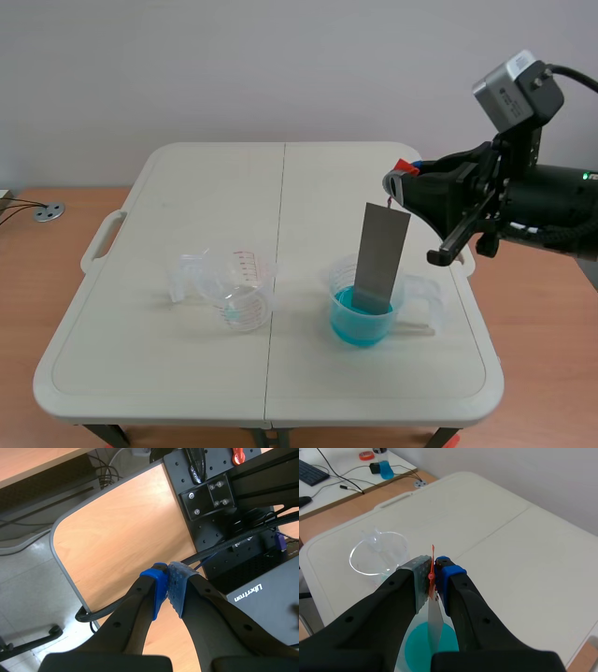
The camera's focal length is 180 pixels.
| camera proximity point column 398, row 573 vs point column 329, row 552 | point column 398, row 573 |
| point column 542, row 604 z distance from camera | 33.5 centimetres |
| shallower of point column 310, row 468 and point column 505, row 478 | point column 505, row 478 |
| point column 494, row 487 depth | 55.3 centimetres |
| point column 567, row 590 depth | 35.2 centimetres |
